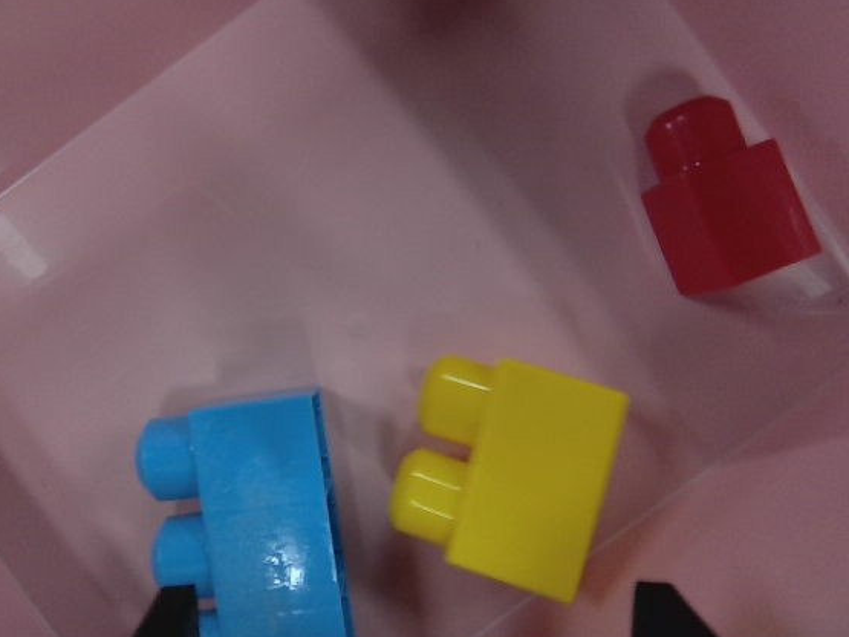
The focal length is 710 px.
Input: Does the end effector have to travel left to line up with the blue block?
Output: yes
Input: Tell me whether the jaws would still fall short of the blue block once pushed 0.063m along their axis.
Output: no
